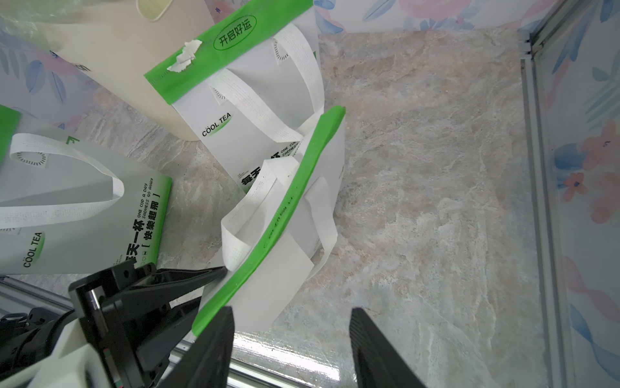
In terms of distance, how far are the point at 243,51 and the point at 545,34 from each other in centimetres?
62.5

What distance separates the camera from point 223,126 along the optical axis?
28.7cm

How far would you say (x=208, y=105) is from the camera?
0.843ft

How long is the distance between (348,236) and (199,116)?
307 millimetres

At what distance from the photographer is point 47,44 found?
0.276 meters

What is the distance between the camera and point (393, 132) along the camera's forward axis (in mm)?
454

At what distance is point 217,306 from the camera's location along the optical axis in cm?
16.4

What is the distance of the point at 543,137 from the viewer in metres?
0.410

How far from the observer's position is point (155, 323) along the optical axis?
18.8cm

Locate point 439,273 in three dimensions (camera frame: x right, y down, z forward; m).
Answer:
(0.242, 0.125, 0.368)

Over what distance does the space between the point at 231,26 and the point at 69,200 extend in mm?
344

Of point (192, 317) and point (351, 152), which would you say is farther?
point (351, 152)

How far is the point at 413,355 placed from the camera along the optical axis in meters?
0.343

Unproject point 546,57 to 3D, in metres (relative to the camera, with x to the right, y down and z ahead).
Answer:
(0.511, -0.260, 0.443)

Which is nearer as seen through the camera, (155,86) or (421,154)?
(155,86)

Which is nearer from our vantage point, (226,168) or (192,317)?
(192,317)

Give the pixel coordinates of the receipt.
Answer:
[285, 272]

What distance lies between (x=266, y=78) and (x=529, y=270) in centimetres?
49.0
